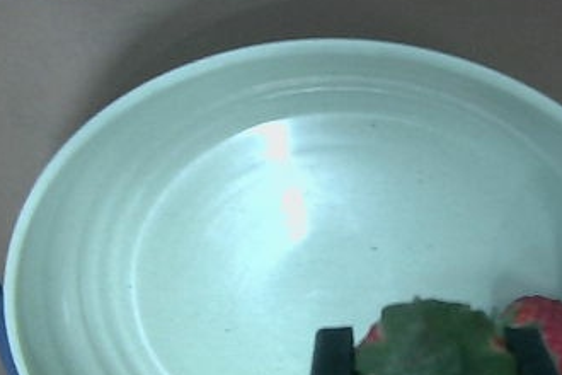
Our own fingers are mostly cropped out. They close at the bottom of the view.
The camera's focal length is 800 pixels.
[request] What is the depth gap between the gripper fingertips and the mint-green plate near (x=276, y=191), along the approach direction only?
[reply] 72 millimeters
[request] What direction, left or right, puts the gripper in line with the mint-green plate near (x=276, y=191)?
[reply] left
